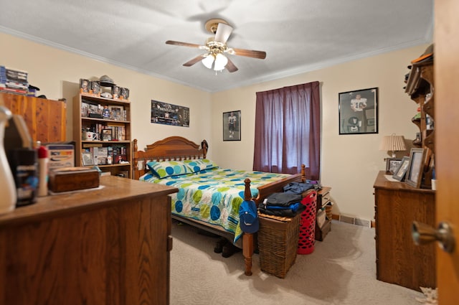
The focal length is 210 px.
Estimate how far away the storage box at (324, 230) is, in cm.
269.3
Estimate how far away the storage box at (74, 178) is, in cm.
89.6
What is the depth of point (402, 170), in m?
2.164
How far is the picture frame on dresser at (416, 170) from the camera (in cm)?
180.3
